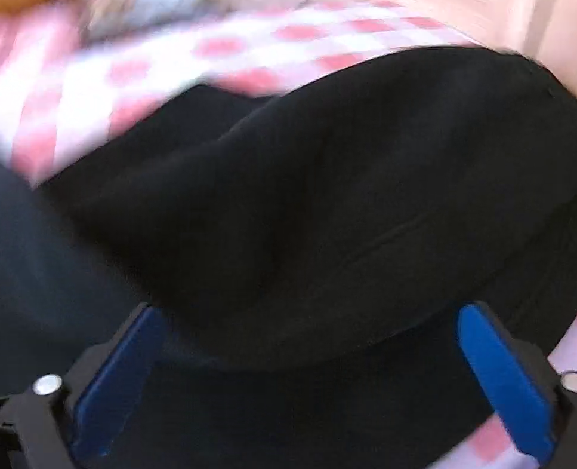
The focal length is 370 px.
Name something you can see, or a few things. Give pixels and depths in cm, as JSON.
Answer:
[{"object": "black pants", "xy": [314, 194], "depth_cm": 22.3}]

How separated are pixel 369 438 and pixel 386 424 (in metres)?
0.01

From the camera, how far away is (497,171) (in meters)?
0.24

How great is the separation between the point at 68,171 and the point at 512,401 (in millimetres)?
284

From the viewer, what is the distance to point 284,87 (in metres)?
0.33

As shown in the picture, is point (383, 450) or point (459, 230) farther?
point (459, 230)

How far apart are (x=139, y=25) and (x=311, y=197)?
1.30 meters

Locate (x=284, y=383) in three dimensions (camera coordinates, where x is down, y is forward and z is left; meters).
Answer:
(0.070, 0.165, 0.003)

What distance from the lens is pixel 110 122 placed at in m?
0.30

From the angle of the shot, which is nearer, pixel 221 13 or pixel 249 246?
pixel 249 246

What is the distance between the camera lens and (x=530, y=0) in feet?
1.15

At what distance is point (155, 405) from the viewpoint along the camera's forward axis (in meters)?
0.16

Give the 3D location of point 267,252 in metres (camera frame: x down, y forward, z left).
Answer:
(0.010, 0.199, 0.011)

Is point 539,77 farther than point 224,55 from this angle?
No

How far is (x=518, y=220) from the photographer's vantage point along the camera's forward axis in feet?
0.71

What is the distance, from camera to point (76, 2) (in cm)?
115.8

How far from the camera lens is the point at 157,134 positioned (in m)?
0.26

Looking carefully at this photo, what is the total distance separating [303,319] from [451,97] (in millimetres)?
214
